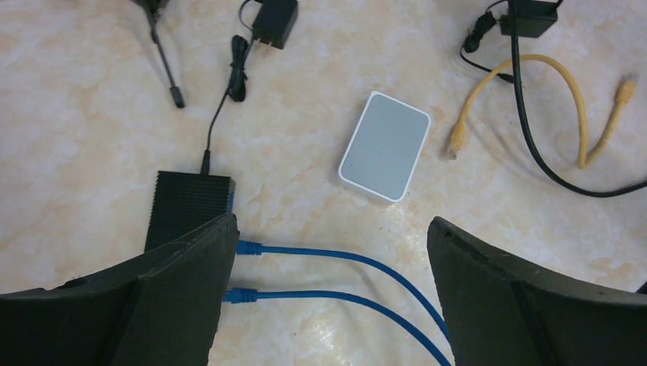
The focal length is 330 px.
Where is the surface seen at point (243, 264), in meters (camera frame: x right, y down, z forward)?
(-0.081, 0.077, 0.311)

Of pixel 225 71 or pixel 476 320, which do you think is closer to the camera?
pixel 476 320

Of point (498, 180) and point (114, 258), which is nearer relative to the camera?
point (114, 258)

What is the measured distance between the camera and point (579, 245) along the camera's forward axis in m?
0.352

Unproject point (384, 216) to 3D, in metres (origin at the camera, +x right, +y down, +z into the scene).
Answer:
(0.056, 0.035, 0.336)

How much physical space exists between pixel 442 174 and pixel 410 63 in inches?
5.29

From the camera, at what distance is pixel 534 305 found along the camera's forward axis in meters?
0.072

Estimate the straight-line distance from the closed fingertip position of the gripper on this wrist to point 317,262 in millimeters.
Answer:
180

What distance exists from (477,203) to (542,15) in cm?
23.7

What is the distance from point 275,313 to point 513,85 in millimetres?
368

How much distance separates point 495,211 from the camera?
1.151 ft

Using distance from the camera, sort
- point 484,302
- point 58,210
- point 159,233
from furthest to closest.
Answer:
point 58,210, point 159,233, point 484,302

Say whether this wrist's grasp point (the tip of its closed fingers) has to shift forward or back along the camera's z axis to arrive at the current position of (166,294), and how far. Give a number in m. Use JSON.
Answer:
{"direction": "back", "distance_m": 0.062}

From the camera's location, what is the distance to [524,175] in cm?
36.4

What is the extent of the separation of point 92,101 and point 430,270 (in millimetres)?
382

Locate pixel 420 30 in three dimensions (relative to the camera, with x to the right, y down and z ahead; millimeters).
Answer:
(110, -183, 393)

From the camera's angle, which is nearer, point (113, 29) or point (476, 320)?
point (476, 320)

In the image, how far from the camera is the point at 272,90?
35.4 cm

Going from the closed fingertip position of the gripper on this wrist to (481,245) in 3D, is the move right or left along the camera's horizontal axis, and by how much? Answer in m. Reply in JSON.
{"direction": "right", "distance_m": 0.050}

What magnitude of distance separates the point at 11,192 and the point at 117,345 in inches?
13.64

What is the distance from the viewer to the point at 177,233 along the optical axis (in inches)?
11.24

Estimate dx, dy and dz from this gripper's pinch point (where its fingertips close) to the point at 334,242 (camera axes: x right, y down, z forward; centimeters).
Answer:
(0.5, 3.9, 17.6)

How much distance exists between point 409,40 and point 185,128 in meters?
0.272

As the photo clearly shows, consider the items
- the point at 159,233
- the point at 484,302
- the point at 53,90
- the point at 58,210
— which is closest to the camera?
the point at 484,302

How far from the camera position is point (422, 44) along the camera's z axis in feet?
1.274

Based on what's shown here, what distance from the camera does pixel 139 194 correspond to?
31.5 cm

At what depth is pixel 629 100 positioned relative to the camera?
403 mm
